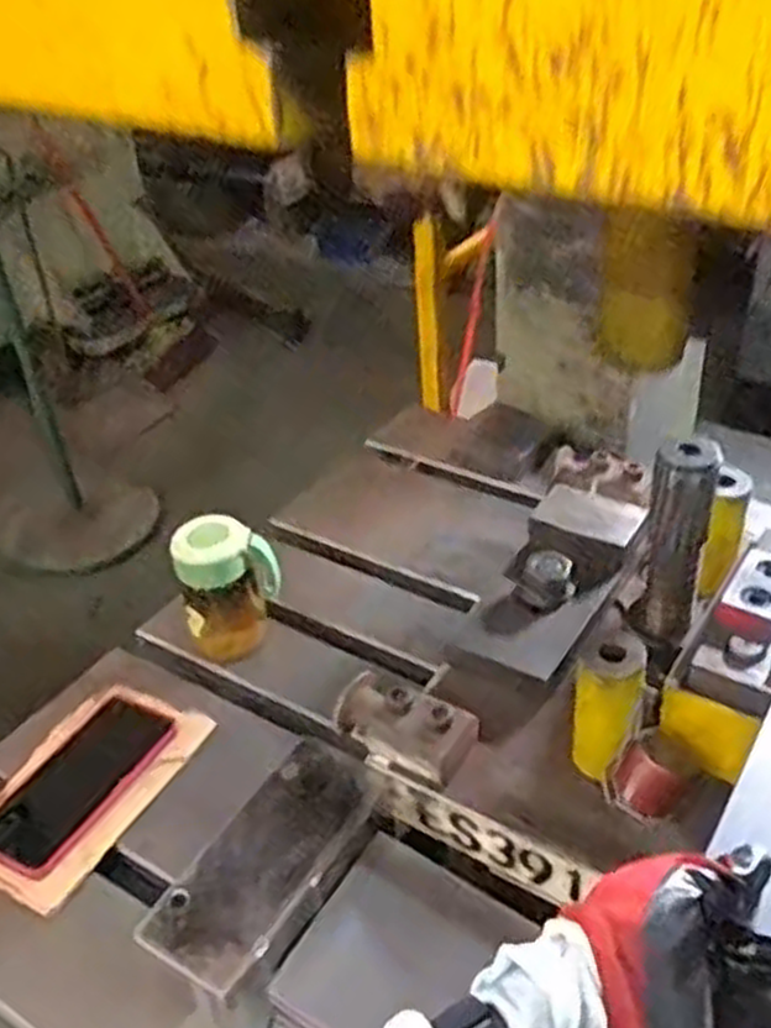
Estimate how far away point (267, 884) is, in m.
0.586
